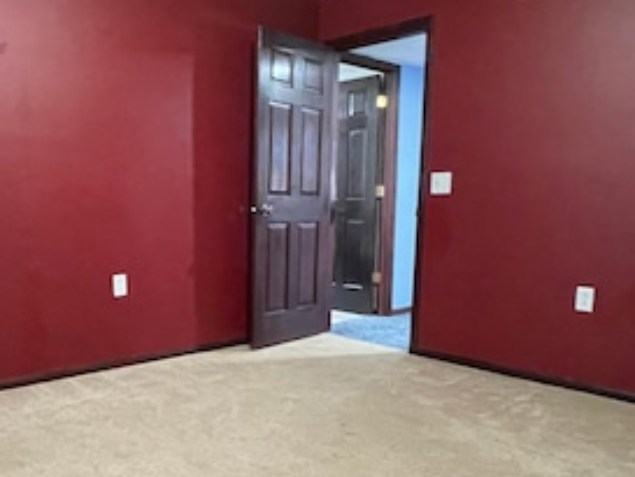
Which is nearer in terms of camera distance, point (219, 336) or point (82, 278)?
point (82, 278)

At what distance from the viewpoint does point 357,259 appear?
525cm

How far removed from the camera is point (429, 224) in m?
3.61

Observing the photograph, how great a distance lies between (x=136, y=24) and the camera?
313cm

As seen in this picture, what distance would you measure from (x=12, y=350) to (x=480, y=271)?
258 centimetres

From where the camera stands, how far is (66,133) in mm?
2849

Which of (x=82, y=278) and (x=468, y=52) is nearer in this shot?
(x=82, y=278)

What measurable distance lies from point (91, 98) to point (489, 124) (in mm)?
2184

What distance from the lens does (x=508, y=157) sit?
333cm

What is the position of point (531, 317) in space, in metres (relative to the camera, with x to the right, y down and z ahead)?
(1.11, 0.44, 3.25)

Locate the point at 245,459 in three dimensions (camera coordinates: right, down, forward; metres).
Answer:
(-0.28, 0.82, 2.04)

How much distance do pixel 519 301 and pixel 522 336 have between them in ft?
0.62

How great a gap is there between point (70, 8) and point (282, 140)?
146cm

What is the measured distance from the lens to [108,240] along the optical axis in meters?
3.04

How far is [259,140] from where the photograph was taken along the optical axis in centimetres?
353

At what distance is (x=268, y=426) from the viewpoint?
2356 millimetres

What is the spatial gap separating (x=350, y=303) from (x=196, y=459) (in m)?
3.34

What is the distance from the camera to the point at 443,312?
355 cm

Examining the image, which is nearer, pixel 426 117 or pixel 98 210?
pixel 98 210

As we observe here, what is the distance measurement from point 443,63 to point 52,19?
2.18 metres

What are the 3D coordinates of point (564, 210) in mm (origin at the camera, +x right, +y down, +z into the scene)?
(1216, -124, 3152)
